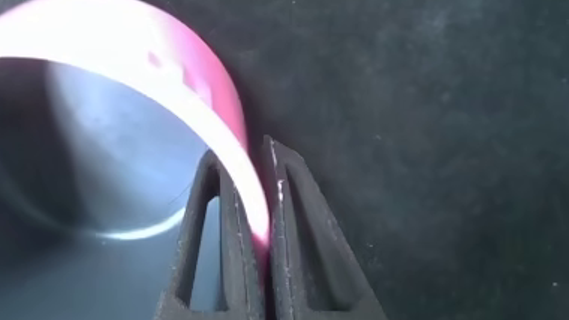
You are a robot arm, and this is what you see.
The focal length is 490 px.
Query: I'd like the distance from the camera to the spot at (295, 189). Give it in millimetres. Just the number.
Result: 93
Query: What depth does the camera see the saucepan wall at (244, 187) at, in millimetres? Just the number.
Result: 79
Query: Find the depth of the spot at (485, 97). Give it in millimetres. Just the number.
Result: 143
